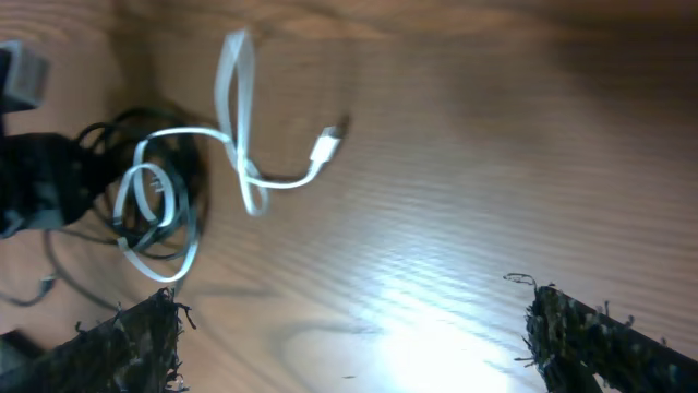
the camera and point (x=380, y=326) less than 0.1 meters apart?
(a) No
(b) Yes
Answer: (a) No
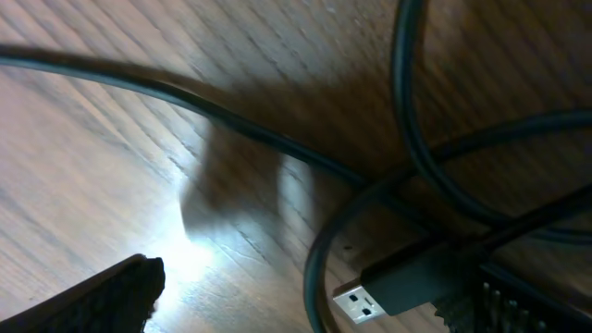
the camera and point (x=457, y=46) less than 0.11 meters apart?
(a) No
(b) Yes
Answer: (b) Yes
